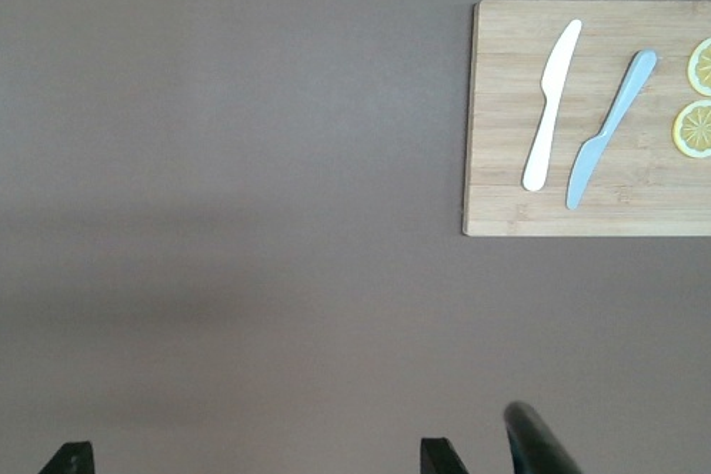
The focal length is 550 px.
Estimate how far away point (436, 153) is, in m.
0.581
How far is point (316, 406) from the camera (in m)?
0.630
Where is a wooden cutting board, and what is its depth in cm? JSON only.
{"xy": [647, 187], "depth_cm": 57.8}
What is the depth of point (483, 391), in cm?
62.9
